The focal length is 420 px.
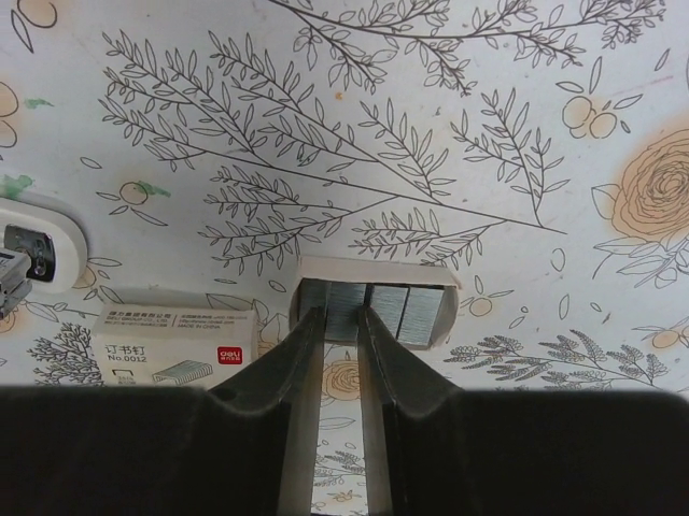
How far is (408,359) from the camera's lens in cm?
9.6

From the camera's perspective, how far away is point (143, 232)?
0.142 meters

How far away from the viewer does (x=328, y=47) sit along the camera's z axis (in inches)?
4.51

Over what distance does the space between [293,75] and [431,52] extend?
3.9cm

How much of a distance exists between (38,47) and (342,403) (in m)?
0.168

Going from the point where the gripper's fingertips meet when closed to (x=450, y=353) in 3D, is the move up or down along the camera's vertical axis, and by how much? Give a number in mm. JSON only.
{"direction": "down", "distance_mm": 20}

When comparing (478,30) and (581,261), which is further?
(581,261)

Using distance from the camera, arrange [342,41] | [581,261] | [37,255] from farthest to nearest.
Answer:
[581,261] → [37,255] → [342,41]

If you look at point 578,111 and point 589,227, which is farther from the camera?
point 589,227

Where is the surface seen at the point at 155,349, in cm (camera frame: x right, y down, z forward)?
(-6.5, 3.0, 14.5)

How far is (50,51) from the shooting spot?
111 mm

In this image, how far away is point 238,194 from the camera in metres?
0.136

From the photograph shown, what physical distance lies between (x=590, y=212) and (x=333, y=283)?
0.307ft

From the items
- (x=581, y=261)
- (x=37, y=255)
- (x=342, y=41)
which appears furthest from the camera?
(x=581, y=261)

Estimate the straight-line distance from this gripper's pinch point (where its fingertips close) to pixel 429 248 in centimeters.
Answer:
4.0

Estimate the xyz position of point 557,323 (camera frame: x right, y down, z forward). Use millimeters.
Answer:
(88, 25, 174)

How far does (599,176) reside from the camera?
140 millimetres

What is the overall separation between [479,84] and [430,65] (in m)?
0.016

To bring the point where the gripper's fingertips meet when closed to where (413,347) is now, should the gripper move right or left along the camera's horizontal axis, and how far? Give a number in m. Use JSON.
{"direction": "right", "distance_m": 0.030}

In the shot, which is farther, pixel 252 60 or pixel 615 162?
pixel 615 162

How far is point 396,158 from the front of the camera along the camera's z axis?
0.435 ft

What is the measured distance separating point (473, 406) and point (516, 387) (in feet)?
0.598

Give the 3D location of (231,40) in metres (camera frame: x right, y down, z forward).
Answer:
(-0.030, -0.060, 0.112)

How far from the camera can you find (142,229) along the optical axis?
0.464ft

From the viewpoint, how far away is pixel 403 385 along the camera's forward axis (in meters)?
0.080

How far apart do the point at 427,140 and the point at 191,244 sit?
0.086 m

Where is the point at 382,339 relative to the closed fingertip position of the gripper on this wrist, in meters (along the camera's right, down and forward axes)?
(0.011, 0.001, -0.040)
